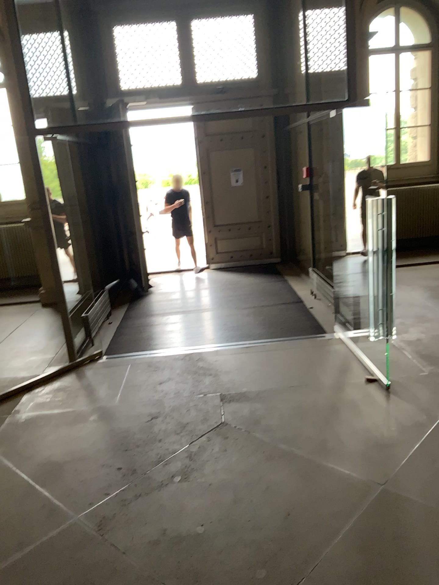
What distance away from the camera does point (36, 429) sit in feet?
12.5

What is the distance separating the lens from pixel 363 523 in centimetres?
255

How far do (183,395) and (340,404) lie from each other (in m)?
1.31

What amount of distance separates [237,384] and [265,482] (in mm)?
1387

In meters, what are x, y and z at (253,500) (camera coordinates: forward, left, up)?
(2.80, -0.19, -1.20)

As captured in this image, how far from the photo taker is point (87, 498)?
2955 mm

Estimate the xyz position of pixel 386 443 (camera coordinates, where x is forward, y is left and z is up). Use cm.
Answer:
(323, -110, -101)

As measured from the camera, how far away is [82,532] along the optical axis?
8.78 ft

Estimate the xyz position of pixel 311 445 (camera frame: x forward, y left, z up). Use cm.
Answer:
(328, -61, -104)

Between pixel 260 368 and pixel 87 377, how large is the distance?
1.68 m

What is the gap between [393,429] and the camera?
3.38 m

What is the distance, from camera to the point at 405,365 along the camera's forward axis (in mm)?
4383

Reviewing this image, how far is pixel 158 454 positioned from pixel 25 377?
6.63 feet

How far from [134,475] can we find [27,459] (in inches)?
33.8

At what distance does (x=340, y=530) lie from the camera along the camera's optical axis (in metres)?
2.52

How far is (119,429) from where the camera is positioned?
370cm

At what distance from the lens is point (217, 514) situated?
2.72m
